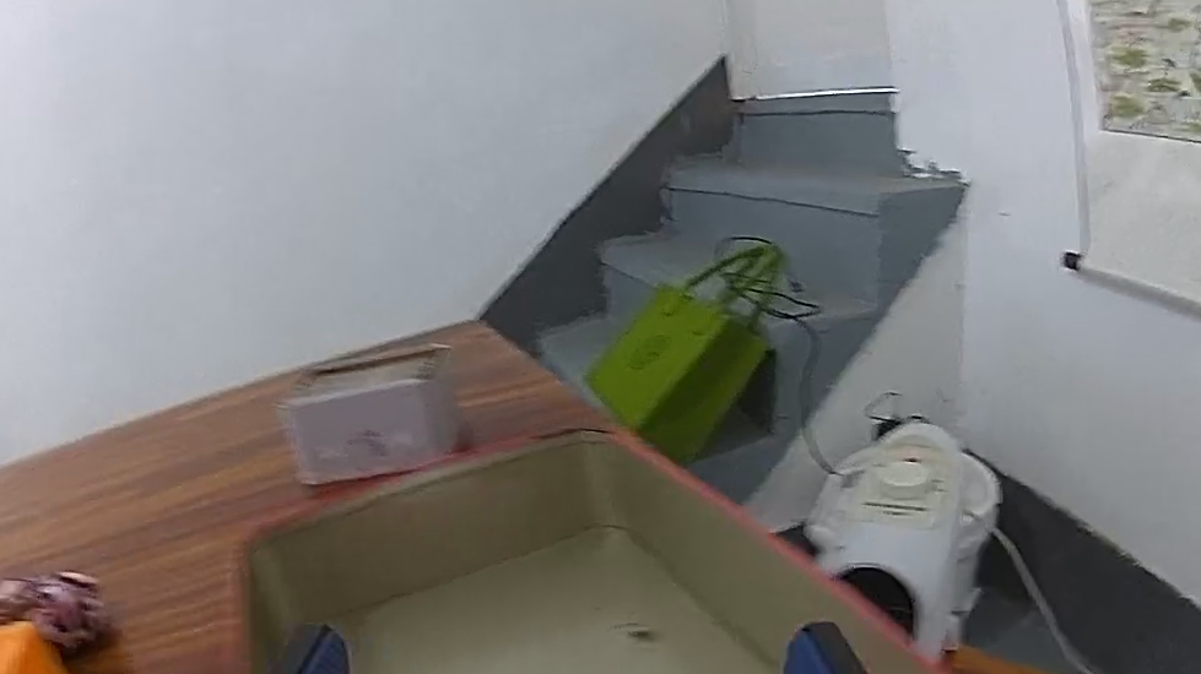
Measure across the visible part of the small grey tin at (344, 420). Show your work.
Physical span: about 11.6 cm
Endpoints: (284, 430), (455, 403)
Apparent span = sqrt((455 - 284)^2 + (430 - 403)^2) = 173 px
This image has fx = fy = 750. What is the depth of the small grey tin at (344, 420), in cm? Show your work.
Distance = focal length * physical span / apparent span = 750 * 11.6 / 173 = 50.3 cm
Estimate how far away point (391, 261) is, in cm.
186.7
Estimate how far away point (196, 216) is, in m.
1.685
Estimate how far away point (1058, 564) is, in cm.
110.5
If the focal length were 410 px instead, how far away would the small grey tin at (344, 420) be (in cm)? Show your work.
Distance = focal length * physical span / apparent span = 410 * 11.6 / 173 = 27.5 cm
